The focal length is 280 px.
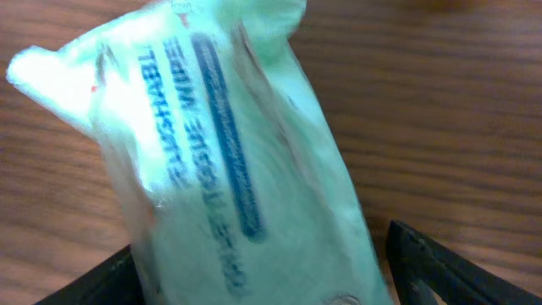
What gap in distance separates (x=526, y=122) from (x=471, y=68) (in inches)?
1.08

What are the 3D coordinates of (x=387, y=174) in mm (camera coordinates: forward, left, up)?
(100, -43, -8)

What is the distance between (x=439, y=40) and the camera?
0.101m

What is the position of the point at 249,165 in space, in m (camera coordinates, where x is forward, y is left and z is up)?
(0.061, 0.004, -0.003)

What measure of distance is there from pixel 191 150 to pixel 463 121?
0.097 meters

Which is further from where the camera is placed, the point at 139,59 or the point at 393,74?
the point at 393,74

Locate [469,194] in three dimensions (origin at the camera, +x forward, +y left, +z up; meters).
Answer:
(0.098, -0.072, -0.016)

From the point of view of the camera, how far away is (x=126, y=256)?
0.246 ft

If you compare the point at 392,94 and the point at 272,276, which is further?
the point at 392,94

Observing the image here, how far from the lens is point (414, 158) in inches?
3.91

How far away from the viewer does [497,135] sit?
3.88 inches

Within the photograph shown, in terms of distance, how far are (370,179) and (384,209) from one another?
0.012 meters

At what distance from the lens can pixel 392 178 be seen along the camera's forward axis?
0.326 ft

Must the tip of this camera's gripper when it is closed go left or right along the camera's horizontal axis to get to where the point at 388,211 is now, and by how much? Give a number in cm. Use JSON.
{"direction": "right", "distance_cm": 4.3}

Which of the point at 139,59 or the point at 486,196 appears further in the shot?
the point at 486,196

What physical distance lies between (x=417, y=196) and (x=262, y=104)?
7.0 cm

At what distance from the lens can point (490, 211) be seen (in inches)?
3.83

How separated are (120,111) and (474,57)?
0.119 m

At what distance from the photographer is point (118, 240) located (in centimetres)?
10.3

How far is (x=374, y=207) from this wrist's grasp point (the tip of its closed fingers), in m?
0.042

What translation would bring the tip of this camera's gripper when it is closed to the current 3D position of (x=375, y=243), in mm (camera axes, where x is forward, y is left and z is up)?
(4, -39, 2)

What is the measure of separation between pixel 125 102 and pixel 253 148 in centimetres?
3.1

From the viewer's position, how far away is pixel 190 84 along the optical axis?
0.206 feet

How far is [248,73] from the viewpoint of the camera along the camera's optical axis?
0.221 ft
